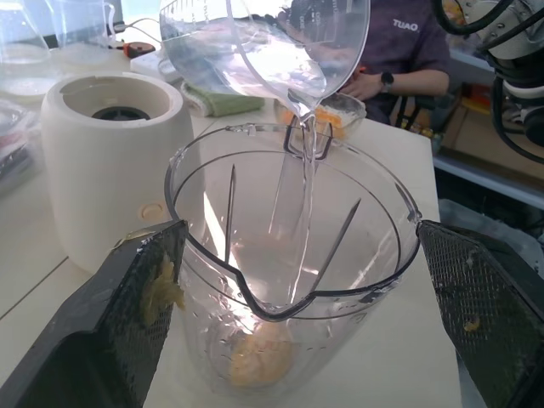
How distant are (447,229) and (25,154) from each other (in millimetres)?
433

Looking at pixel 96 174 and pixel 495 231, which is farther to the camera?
pixel 495 231

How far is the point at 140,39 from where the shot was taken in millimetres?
745

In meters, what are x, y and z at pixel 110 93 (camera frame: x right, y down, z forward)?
(-0.142, -0.098, 0.294)

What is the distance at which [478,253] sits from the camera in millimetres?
73

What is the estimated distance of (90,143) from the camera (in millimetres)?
237

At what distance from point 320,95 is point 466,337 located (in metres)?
0.138

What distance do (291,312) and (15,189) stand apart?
40.4 centimetres

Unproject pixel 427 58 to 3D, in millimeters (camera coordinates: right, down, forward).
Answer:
(497, -466, 1054)

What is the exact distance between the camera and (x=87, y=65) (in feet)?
2.131

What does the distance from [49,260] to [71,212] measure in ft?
0.283

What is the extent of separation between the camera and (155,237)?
7.8cm

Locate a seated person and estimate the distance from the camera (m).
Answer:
(399, 48), 1.052 m

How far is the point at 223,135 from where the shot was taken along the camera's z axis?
0.656 feet

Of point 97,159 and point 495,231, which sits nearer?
point 97,159

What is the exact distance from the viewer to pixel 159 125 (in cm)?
25.2

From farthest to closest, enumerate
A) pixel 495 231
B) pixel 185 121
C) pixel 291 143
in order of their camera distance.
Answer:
pixel 495 231, pixel 185 121, pixel 291 143

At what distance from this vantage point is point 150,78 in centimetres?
30.6
